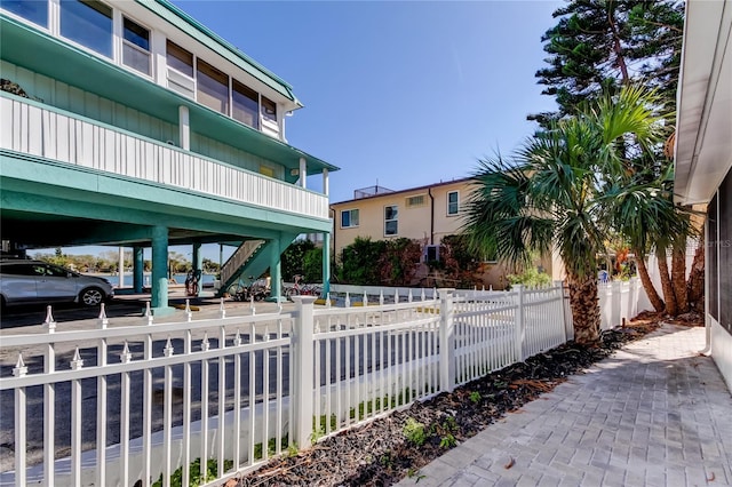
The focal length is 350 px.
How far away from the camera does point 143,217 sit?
8.67 m

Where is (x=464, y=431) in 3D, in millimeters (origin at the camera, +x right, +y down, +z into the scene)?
(982, 1868, 3467)

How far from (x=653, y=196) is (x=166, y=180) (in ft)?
31.7

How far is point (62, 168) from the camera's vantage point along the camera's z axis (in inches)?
249

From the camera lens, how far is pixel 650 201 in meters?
5.64

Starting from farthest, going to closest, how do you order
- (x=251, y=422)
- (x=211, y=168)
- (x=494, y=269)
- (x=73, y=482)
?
(x=494, y=269) → (x=211, y=168) → (x=251, y=422) → (x=73, y=482)

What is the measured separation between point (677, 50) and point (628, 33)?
1.92 metres

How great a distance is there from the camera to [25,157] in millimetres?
5863

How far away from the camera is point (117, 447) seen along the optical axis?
2330 mm

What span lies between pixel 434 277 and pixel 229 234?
9.11 metres

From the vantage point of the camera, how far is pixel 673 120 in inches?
265

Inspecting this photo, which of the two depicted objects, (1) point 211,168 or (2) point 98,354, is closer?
(2) point 98,354

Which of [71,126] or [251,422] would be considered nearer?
[251,422]

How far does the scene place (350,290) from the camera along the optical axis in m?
18.1

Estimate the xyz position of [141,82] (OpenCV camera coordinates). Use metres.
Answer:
(-5.17, -3.70, 8.03)

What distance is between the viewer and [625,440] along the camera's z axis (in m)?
3.29

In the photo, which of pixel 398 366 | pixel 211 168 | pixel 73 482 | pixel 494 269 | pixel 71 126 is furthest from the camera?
pixel 494 269

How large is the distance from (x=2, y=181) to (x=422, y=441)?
7.77 meters

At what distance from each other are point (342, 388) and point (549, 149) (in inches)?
217

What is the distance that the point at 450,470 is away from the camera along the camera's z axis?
9.20 feet

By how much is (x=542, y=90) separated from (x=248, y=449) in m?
17.4

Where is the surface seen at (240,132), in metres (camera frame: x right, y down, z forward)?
(-3.92, -3.49, 10.92)

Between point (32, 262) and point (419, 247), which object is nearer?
point (32, 262)
